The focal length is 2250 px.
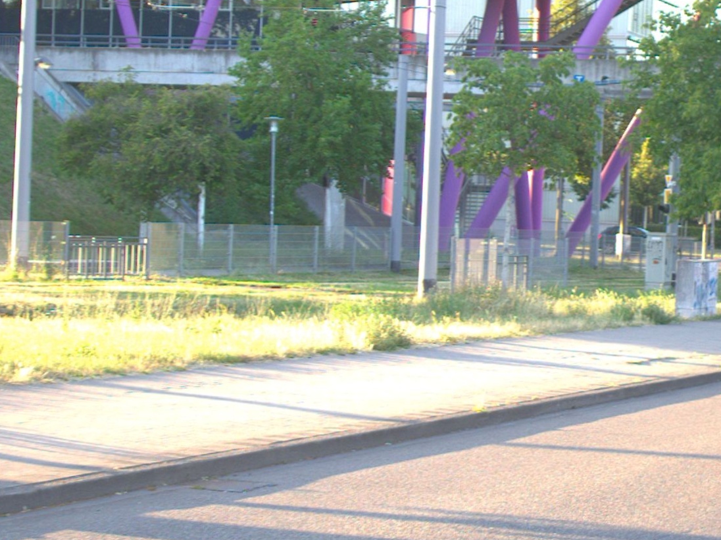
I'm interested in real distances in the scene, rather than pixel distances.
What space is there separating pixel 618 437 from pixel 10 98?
194 ft

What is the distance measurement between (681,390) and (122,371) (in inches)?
250

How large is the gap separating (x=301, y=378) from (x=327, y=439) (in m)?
4.16

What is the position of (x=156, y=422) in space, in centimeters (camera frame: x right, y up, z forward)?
(-141, -105, 1569)

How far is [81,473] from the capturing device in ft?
42.5

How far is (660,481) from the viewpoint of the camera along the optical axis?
14.1 meters

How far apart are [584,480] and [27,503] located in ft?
12.2

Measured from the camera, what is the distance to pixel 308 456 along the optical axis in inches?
596

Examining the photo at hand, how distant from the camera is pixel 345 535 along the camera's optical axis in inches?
446

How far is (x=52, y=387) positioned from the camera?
700 inches

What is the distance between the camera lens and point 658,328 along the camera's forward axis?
108 ft

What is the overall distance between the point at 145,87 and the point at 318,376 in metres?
47.2

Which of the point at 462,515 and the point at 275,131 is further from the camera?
the point at 275,131

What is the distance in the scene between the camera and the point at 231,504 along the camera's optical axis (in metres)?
12.5

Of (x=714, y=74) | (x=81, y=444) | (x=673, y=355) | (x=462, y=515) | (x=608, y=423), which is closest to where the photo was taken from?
(x=462, y=515)

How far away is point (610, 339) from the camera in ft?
94.9

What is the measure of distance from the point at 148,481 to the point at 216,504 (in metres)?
1.07

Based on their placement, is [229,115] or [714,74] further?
[229,115]

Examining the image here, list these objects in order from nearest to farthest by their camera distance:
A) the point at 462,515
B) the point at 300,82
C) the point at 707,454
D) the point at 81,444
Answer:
the point at 462,515 → the point at 81,444 → the point at 707,454 → the point at 300,82

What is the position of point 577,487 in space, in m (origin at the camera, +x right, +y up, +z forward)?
(1.33, -1.32, 13.74)

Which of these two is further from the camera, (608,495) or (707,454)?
(707,454)

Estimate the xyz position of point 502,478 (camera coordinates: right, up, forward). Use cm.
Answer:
(90, -131, 1429)

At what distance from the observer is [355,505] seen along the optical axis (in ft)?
41.6
